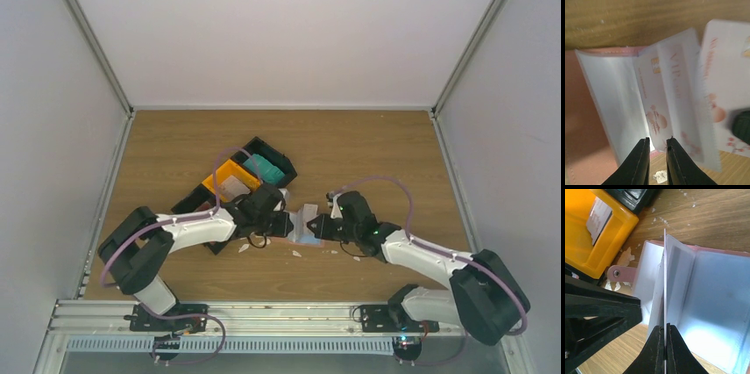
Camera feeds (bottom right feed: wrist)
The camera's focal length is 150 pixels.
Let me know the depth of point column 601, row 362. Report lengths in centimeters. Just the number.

27.5

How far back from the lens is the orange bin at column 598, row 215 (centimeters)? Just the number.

27.6

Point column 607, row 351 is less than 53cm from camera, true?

Yes

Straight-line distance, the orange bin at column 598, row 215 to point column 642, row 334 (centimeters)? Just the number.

22.1

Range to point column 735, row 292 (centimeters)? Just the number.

12.8

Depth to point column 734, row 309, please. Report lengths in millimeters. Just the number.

128

